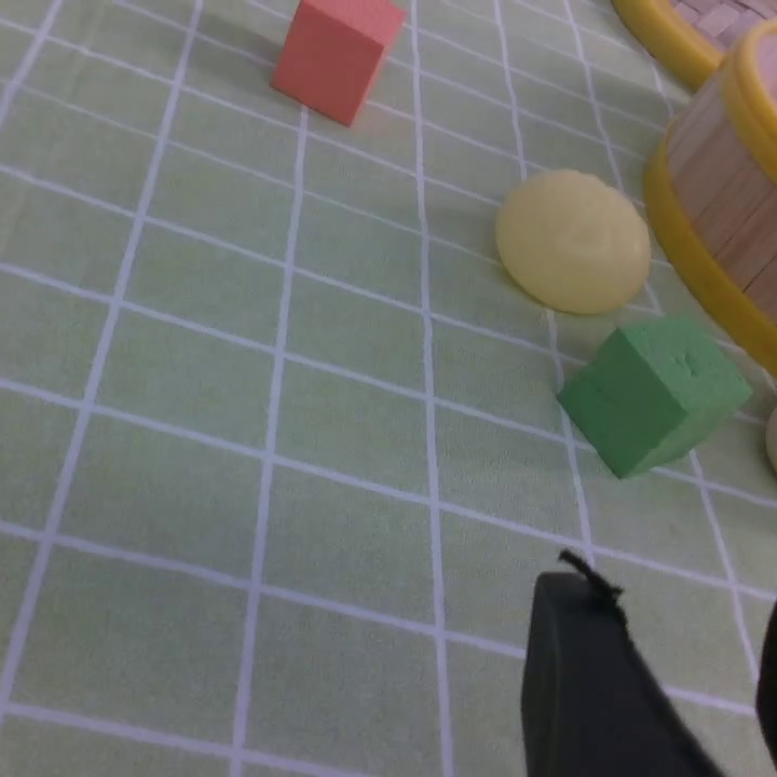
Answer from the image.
Is the yellow bun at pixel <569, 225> narrow enough to be grasped by fingers that can open only to 100 mm?
1) Yes 2) No
1
On screen, must the green cube at pixel <660, 386> move down or up to reach the yellow bun?
1) up 2) down
1
Based on the photo, is the green cube at pixel <660, 386> narrow enough to grip with fingers that open to 110 mm?
1) Yes 2) No
1
